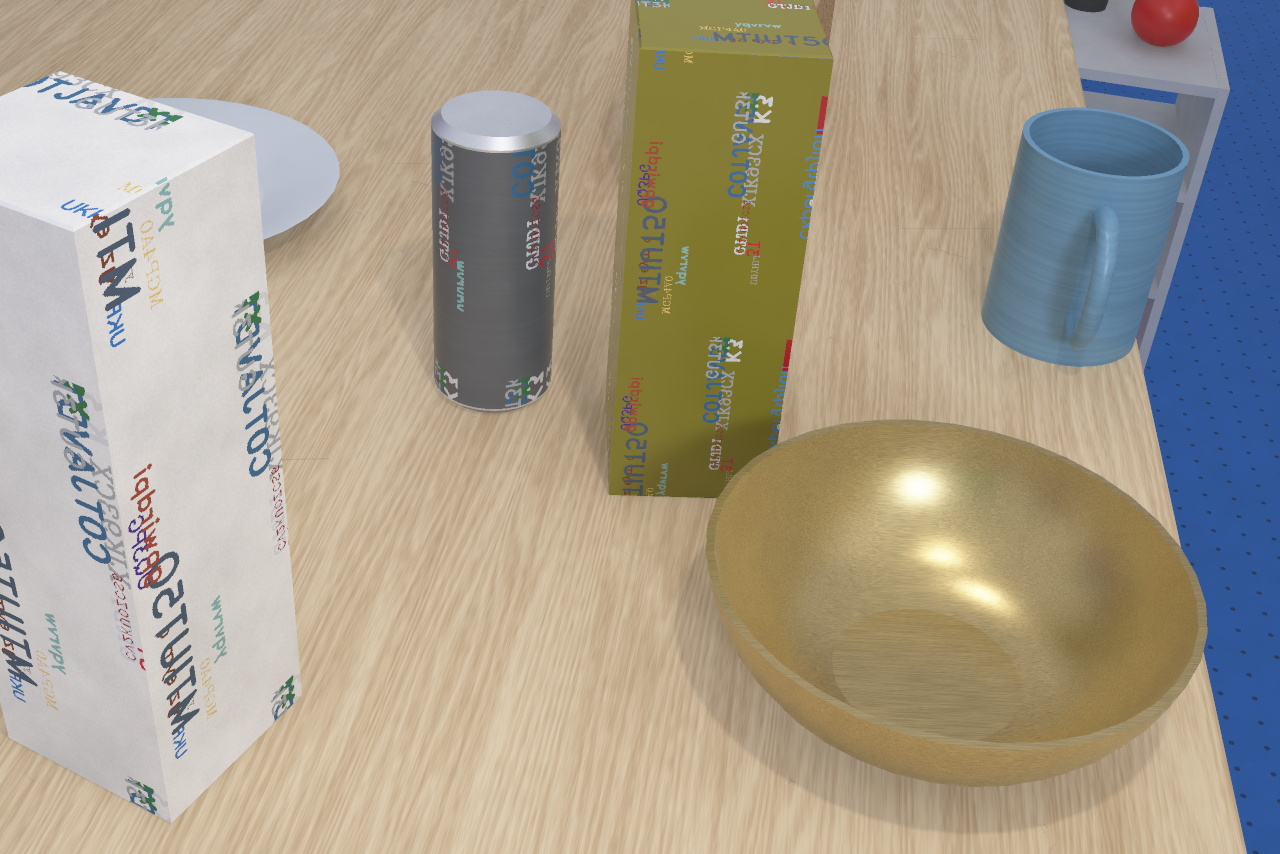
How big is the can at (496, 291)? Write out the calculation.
Real size ~ 13.9 cm
Endpoints: (496, 91), (496, 412)
Apparent size = 412 - 91 = 321 px
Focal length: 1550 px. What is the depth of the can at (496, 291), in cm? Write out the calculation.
Distance = focal length * real size / apparent size = 1550 * 13.9 / 321 = 67.1 cm
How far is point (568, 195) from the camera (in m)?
0.867
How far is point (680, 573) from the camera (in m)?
0.612
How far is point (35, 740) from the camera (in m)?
0.512
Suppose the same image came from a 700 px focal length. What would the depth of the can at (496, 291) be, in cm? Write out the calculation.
Distance = focal length * real size / apparent size = 700 * 13.9 / 321 = 30.3 cm
